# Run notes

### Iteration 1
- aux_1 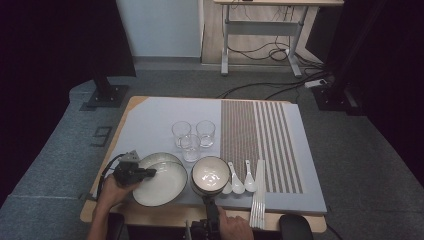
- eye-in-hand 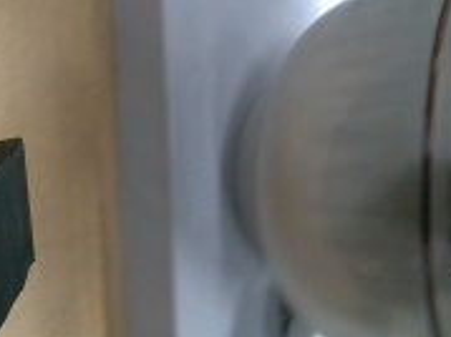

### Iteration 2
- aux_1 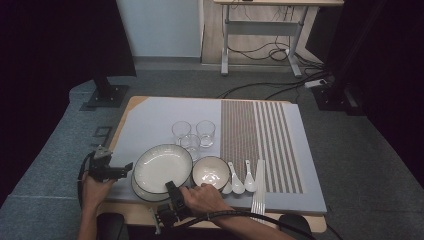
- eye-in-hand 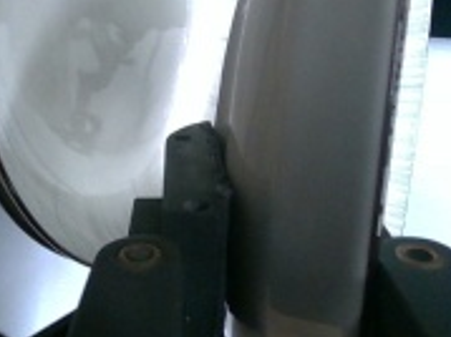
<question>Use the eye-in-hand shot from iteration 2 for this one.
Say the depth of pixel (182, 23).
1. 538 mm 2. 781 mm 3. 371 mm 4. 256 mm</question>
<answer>4. 256 mm</answer>
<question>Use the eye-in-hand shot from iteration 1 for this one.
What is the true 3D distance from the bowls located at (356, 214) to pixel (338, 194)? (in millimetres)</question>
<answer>6 mm</answer>
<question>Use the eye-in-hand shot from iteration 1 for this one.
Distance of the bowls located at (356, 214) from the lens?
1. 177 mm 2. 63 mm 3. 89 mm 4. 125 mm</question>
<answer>4. 125 mm</answer>
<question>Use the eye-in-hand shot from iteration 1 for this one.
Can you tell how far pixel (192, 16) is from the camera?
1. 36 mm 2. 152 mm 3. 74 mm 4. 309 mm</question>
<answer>2. 152 mm</answer>
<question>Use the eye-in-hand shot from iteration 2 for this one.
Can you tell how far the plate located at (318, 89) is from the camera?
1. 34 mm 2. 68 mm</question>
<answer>2. 68 mm</answer>
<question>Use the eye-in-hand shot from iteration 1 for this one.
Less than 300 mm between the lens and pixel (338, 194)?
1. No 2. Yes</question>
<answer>2. Yes</answer>
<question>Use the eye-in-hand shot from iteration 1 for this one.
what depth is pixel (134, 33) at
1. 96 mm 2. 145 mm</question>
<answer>2. 145 mm</answer>
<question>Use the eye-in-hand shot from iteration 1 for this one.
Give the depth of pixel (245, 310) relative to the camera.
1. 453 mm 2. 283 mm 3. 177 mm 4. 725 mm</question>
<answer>3. 177 mm</answer>
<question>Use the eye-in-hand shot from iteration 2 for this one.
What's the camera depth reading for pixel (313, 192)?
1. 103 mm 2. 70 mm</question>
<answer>2. 70 mm</answer>
